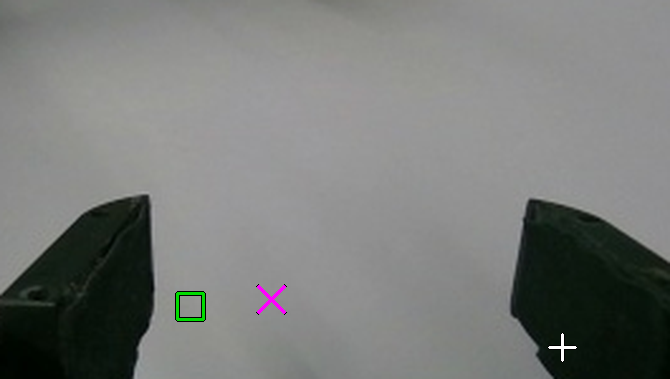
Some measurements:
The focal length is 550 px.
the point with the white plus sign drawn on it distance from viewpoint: 3.6 inches
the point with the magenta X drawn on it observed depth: 7.3 inches
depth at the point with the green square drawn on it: 7.3 inches
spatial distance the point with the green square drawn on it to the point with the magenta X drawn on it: 1.1 inches
